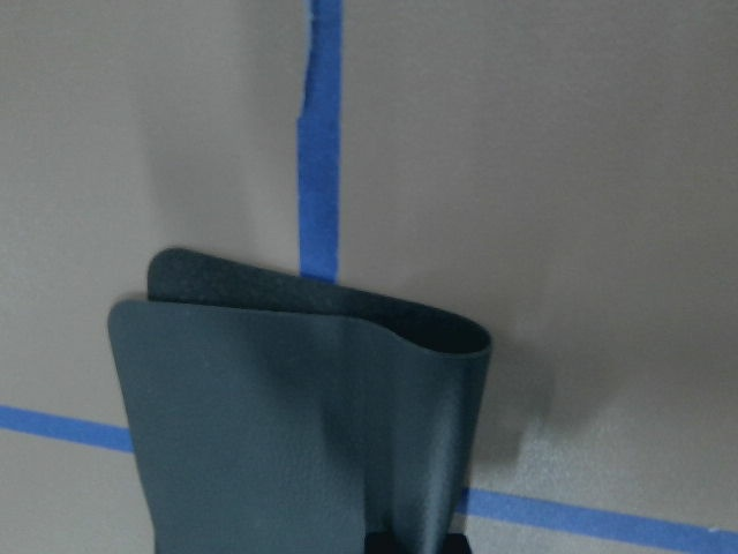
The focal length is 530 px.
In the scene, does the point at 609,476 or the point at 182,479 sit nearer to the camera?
the point at 609,476

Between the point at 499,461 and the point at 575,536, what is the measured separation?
0.034 meters

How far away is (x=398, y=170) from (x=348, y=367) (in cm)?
5.4

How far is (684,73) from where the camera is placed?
4.12 inches

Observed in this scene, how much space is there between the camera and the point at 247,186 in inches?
5.23

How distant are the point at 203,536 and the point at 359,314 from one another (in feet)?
0.344

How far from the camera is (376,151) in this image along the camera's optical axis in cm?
12.3

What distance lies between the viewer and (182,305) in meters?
0.148

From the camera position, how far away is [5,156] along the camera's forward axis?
0.469 ft

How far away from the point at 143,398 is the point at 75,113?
85mm

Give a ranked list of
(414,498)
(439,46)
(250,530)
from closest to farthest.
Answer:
(439,46)
(414,498)
(250,530)

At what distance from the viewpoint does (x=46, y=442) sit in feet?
0.614

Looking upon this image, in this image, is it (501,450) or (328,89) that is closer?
(328,89)

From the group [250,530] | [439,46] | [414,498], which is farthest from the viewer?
[250,530]

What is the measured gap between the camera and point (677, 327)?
12.5 cm

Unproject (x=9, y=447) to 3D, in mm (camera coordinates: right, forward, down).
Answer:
(-131, 192, 62)

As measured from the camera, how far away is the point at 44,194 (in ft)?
0.477

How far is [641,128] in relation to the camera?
11.0 centimetres

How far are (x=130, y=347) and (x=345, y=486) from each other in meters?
0.076

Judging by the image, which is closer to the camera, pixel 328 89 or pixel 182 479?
pixel 328 89

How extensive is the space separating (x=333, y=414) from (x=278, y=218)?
5.6 cm

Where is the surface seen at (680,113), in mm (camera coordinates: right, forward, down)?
(63, 108, -33)

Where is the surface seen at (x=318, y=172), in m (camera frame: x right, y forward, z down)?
(-0.012, 0.128, -0.025)
